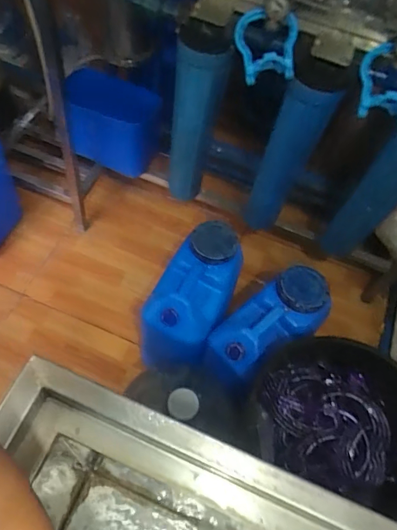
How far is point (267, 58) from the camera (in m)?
0.777
